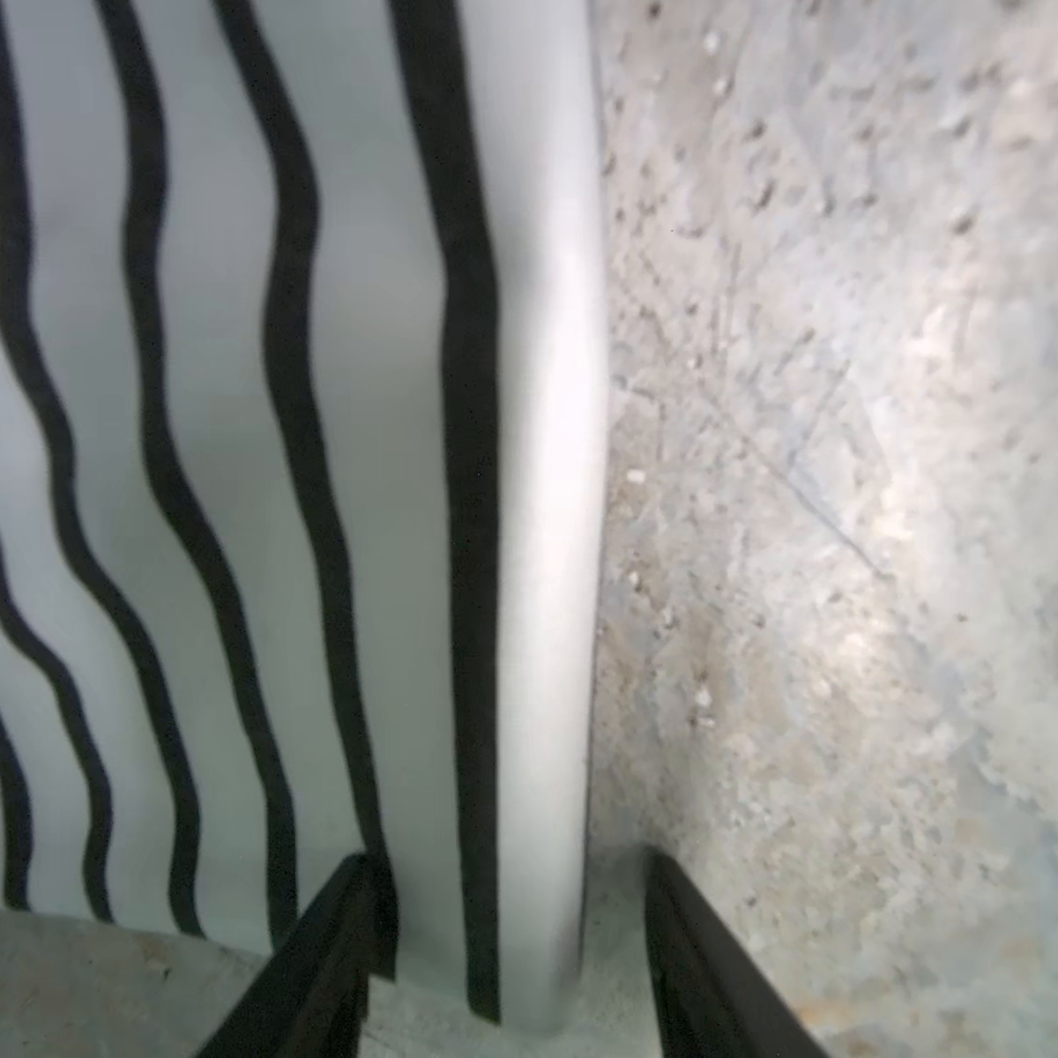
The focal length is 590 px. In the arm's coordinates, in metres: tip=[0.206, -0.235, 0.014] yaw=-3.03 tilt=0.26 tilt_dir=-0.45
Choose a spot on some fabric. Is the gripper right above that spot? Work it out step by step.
Fabric: at (141, 391)
Spot straight below the gripper: (512, 870)
Error right in the picture ~ -0.051 m
Error up in the picture ~ 0.070 m
Picture right, in the arm's axes = (cos(yaw), sin(yaw)) = (cos(-3.03), sin(-3.03)) = (-0.994, -0.111)
Picture up, in the arm's axes = (-sin(yaw), cos(yaw)) = (0.111, -0.994)
Move = error right * picture right + error up * picture up = -0.051 * (-0.994, -0.111) + 0.070 * (0.111, -0.994) = (0.058, -0.064) m
Target = tip + move = (0.206, -0.235) + (0.058, -0.064) = (0.264, -0.299) m
Length of the move = sqrt(0.058**2 + (-0.064)**2) = 0.086 m
Lined up (within 0.02 m)? 0.086 >= 0.02, so no
